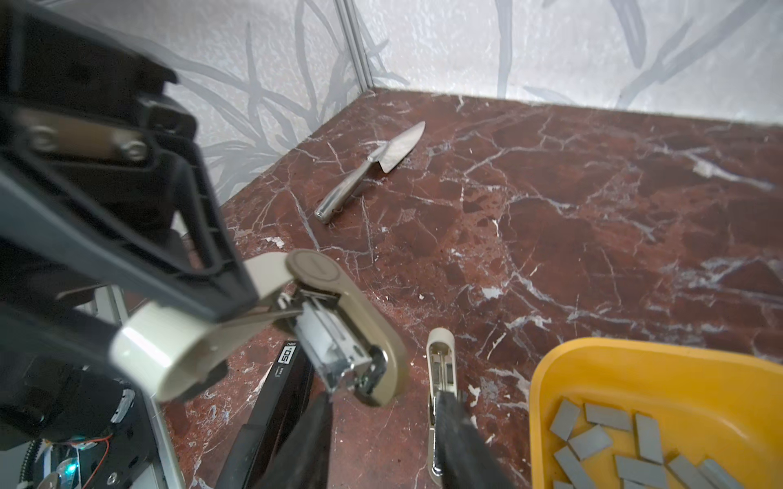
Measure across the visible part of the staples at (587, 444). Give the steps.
Physical span ~ 2.8 cm
Endpoints: (574, 452), (607, 433)
Span in the image = sqrt((607 - 574)**2 + (452 - 433)**2) = 38 px
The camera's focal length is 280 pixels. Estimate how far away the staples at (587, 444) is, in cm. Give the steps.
Depth = focal length * physical span / span in the image = 280 * 2.8 / 38 = 20.6 cm
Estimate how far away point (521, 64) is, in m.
0.516
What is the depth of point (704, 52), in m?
0.365
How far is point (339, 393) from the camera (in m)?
0.287
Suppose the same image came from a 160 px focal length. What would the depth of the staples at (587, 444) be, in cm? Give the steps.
Depth = focal length * physical span / span in the image = 160 * 2.8 / 38 = 11.8 cm
